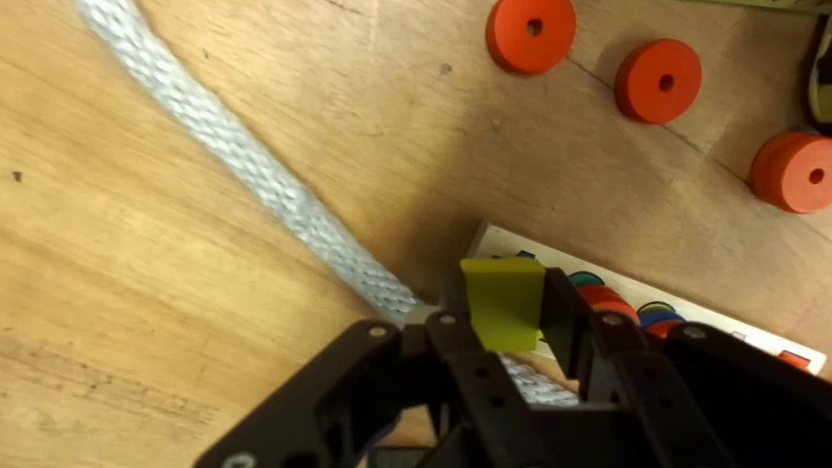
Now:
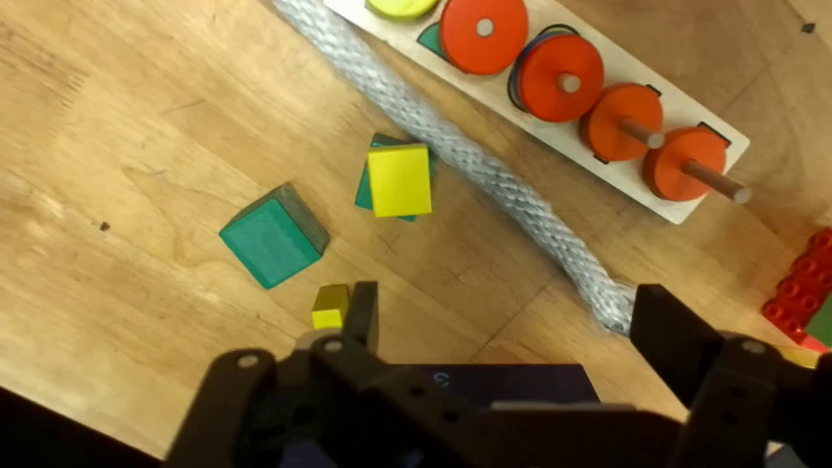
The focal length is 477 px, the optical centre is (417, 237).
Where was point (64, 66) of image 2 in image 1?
[199, 408]
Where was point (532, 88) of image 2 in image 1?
hidden
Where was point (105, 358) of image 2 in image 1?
out of view
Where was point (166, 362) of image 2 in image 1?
out of view
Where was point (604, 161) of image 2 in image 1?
hidden
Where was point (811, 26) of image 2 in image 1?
out of view
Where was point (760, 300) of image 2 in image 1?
out of view
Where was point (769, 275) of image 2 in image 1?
out of view
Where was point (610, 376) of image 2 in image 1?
out of view
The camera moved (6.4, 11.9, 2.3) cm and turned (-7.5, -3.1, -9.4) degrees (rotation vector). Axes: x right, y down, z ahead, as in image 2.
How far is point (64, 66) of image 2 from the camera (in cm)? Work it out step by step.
Match in image 1: (199, 408)
Lens distortion: small
Corrected for the turn = (199, 408) rotated by (7.5, 3.1, 9.4) degrees = (217, 304)
Shift in y = 304 - 66 = 238 px
Pixels from centre = 304 - 237 = 67 px
Depth = (focal length * move down - pixels from centre * move ahead) / shift = (477 * 11.9 - 67 * 2.3) / 238 = (5676.3 - 154.1) / 238 = 5522.2 / 238 = 23.2 cm
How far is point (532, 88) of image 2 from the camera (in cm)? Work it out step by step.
Match in image 1: hidden, so can't triangulate
Depth: about 20.4 cm
